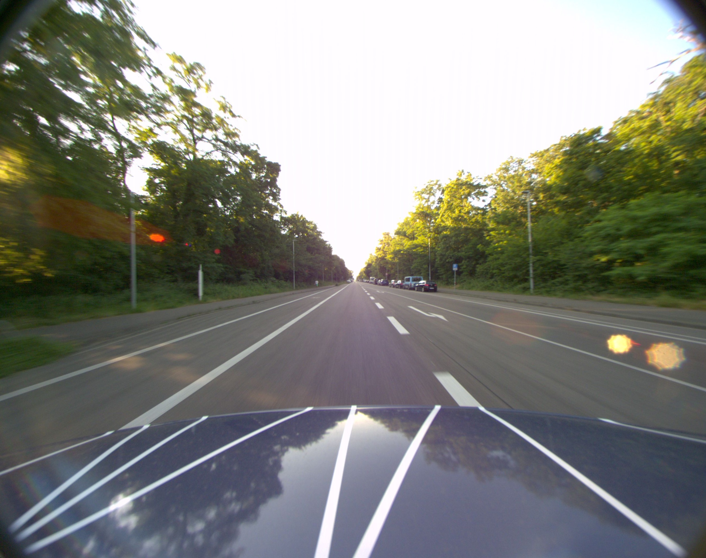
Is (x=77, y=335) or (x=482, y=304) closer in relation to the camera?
(x=77, y=335)

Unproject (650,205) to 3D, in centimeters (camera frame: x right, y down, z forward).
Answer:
(1738, -446, 1458)

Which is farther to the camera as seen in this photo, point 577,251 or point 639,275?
point 577,251

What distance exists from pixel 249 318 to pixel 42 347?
6825 mm

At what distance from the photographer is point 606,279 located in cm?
1567

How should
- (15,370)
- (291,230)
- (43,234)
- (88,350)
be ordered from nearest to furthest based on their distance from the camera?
(15,370) → (88,350) → (43,234) → (291,230)

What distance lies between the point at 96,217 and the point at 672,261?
2488 centimetres

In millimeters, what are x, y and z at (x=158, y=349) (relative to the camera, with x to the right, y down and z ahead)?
(-5340, 1833, 6767)

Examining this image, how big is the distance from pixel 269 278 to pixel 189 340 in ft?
105

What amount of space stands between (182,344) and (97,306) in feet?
34.0

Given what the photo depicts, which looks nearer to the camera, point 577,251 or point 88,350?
point 88,350

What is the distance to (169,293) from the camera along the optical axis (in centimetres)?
1804

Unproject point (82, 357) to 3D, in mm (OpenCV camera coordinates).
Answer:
(-6845, 1915, 6244)

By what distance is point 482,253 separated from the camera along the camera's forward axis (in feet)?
108

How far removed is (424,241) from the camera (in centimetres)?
4444

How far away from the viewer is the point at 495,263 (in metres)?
28.2

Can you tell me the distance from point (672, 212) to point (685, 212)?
102 centimetres

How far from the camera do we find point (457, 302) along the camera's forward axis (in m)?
17.6

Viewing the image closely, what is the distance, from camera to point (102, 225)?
8.82m

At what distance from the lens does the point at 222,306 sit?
684 inches

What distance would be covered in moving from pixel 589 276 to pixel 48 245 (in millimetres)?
28387

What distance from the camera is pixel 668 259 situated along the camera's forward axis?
1238cm

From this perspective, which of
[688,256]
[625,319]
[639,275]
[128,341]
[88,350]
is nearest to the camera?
[88,350]
